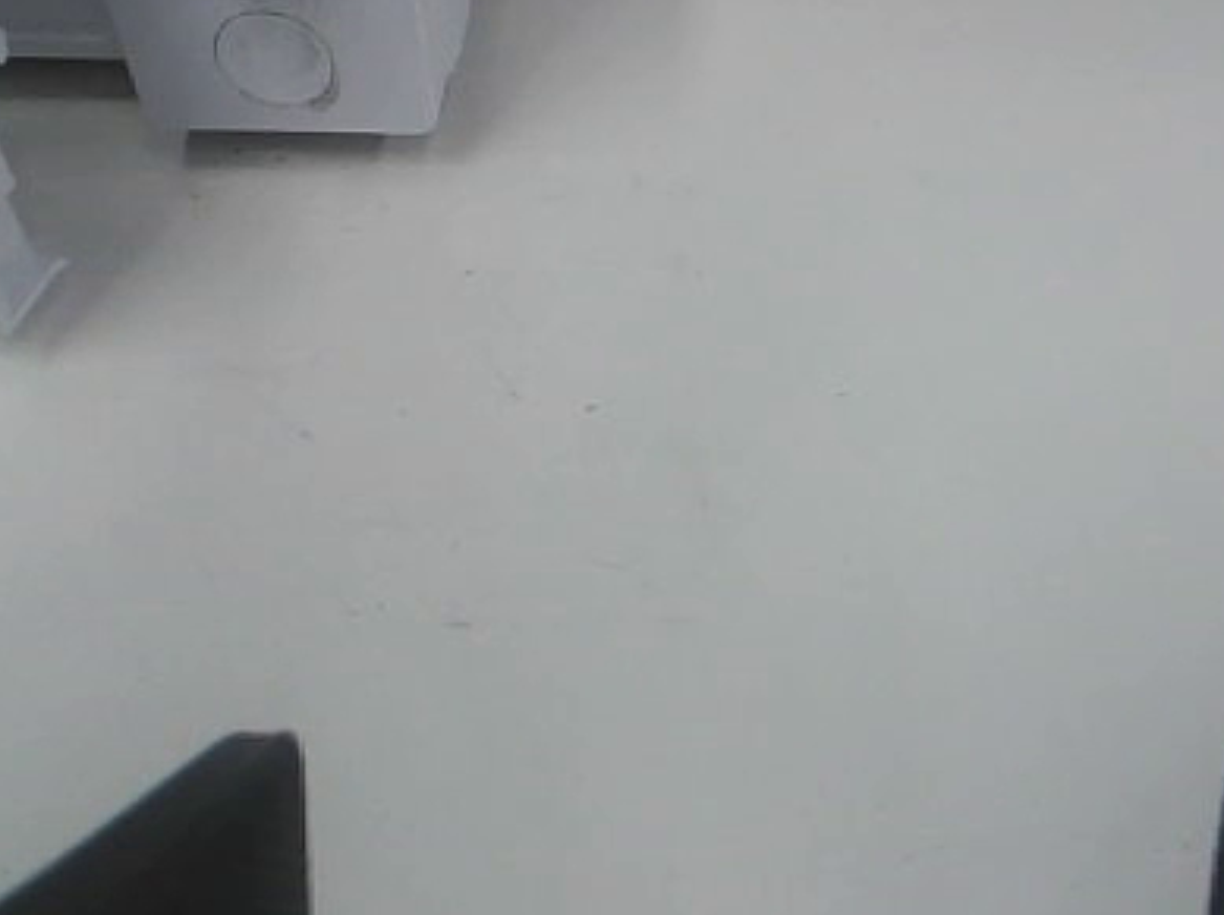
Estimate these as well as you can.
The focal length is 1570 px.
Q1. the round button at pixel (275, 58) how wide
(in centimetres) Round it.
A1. approx. 3 centimetres

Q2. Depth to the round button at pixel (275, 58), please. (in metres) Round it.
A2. approx. 0.49 metres

